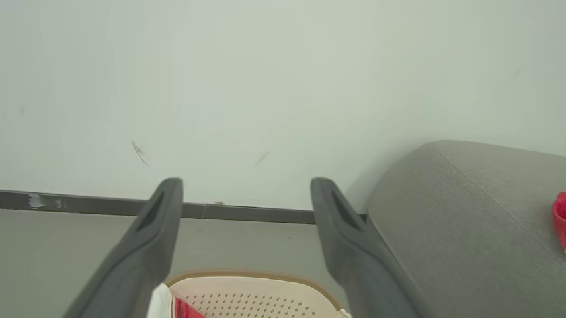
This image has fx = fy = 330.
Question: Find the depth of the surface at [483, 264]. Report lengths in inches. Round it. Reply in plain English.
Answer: Relative to the camera, the surface at [483, 264] sits at a depth of 21 inches.

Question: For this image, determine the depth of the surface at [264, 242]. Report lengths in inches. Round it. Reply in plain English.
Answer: Relative to the camera, the surface at [264, 242] sits at a depth of 30 inches.

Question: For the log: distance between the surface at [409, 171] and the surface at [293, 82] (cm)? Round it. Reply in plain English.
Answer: The distance of the surface at [409, 171] from the surface at [293, 82] is about 31 centimeters.

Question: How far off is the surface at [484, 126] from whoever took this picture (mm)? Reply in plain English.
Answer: The depth of the surface at [484, 126] is 795 millimeters.

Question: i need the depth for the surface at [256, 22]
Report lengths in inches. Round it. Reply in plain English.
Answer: The surface at [256, 22] is at a depth of 20 inches.

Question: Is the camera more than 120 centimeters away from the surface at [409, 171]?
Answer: nope

